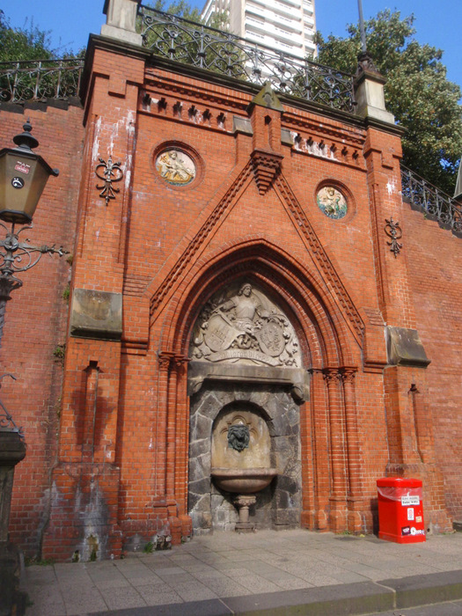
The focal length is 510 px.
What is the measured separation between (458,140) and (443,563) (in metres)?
15.2

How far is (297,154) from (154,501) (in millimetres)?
7174

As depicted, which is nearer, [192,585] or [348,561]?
[192,585]

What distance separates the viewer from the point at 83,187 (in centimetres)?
851

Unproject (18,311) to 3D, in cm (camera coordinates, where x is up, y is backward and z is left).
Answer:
(-6, -797, 330)

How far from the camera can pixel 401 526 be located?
7.94m

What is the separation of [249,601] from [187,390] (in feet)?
13.8

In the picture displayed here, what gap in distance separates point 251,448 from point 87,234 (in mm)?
4777

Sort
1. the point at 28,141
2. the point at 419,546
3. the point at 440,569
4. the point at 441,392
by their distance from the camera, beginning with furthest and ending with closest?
the point at 441,392, the point at 419,546, the point at 440,569, the point at 28,141

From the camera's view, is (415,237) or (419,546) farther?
(415,237)

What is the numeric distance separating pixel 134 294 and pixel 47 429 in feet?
7.85

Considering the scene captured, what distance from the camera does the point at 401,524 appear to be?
26.1 ft

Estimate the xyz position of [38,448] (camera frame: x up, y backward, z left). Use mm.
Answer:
(-2044, -7449, 2806)

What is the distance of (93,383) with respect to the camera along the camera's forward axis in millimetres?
7324

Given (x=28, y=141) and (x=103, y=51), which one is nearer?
(x=28, y=141)

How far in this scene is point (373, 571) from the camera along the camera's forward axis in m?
6.02

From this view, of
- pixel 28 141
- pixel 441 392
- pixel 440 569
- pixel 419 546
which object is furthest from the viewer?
pixel 441 392

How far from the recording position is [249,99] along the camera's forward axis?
33.6 ft

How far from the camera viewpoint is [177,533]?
755 centimetres

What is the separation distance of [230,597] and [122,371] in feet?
12.3

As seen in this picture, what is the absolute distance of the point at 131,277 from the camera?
27.0ft

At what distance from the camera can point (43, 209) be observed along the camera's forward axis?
868 cm

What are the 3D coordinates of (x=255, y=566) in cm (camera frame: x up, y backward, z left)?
(-315, -623, -30)
